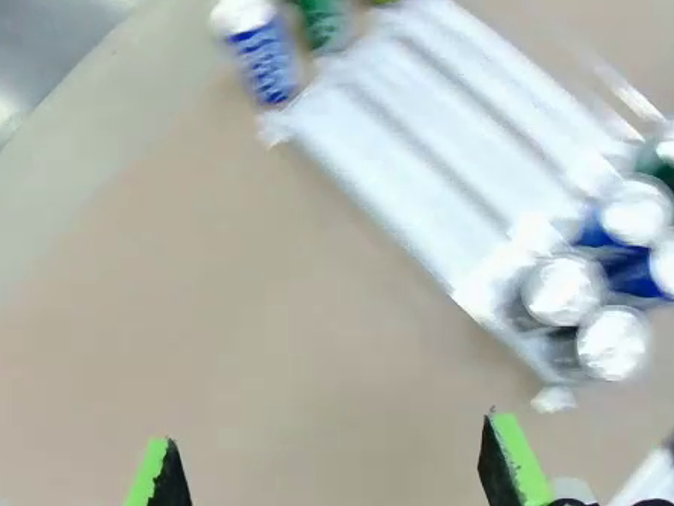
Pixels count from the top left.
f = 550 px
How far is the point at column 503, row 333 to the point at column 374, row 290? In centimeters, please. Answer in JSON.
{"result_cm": 12.3}
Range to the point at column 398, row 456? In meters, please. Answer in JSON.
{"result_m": 0.460}
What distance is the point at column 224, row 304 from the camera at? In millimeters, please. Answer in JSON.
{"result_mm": 505}
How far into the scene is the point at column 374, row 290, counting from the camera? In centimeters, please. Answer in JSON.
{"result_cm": 49.1}
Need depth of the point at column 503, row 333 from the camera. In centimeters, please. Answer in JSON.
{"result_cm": 46.6}
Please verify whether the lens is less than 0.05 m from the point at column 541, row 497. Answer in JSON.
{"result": false}
